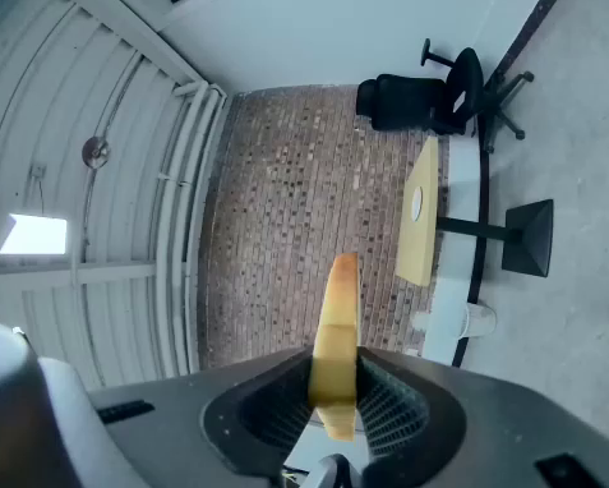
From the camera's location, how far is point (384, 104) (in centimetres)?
132.8

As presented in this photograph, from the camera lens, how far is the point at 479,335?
2.996 ft

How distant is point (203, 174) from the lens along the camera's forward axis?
1.936 m

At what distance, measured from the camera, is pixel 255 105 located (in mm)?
1909

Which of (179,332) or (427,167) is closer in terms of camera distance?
(427,167)

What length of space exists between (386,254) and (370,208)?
39.6 cm

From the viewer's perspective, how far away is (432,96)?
43.07 inches

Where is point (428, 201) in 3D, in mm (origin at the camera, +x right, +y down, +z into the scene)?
(485, -179, 667)

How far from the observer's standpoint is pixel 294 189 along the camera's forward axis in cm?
171.7

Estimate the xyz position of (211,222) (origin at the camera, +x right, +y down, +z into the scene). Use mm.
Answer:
(-991, -229, 2010)

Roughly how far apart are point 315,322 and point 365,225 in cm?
94.0

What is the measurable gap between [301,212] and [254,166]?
2.296ft

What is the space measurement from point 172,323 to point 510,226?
118.03 inches

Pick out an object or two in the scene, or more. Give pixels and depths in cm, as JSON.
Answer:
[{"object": "bread", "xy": [336, 334], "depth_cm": 10.0}, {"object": "table", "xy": [419, 244], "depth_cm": 73.6}, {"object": "plate", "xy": [416, 203], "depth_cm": 81.0}]

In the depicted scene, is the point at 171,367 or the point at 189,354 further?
the point at 189,354

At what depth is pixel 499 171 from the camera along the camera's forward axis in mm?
1011

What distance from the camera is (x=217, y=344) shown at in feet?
6.454

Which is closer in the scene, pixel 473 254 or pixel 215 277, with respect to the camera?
pixel 473 254
